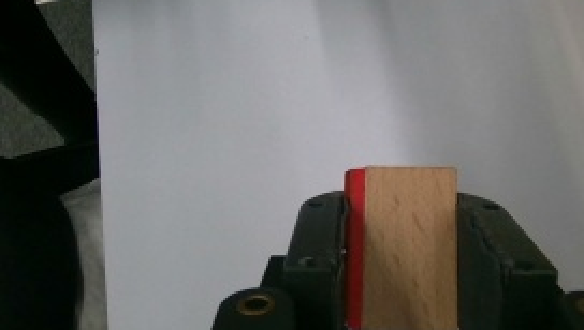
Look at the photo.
depth reading for pixel x=447, y=196 = 8.1 cm
the wooden block at x=413, y=249 camera depth = 7.9 cm
pixel x=490, y=185 distance to camera = 23.2 cm
estimated depth of pixel x=263, y=168 = 25.8 cm
lens-to-pixel x=84, y=9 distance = 122.4 cm
